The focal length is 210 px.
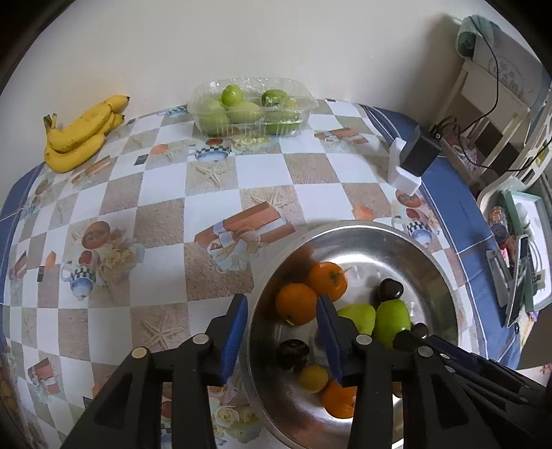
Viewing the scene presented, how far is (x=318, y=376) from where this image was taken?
147 millimetres

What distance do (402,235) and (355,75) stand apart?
1.274 ft

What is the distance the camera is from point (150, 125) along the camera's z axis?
11.85 inches

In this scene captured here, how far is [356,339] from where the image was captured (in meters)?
0.078

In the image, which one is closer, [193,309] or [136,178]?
[193,309]

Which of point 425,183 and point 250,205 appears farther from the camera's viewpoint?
point 425,183

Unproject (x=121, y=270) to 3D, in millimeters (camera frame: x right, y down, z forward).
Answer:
(-173, 30, 184)

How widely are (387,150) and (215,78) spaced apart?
0.357m

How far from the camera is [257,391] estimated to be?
12.8cm

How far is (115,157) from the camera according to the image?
0.257m

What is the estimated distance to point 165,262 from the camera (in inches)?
7.69

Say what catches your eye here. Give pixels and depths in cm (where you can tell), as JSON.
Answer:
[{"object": "green apple", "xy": [392, 323], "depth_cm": 16.1}, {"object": "white block", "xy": [406, 181], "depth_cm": 26.5}, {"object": "green mango", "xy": [357, 318]}, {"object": "steel bowl", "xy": [432, 265], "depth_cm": 19.4}, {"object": "yellow fruit", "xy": [313, 378], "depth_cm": 14.6}, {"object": "orange", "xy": [296, 304], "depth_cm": 16.3}]

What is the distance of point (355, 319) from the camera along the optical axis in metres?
0.159

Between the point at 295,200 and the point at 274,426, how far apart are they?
0.229 m

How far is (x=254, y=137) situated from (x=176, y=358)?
0.307 meters

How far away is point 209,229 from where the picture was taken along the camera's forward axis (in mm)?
216

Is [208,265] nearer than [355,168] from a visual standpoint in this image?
Yes

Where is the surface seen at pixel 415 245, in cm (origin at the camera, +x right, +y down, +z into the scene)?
(15.1, 0.3, 20.2)
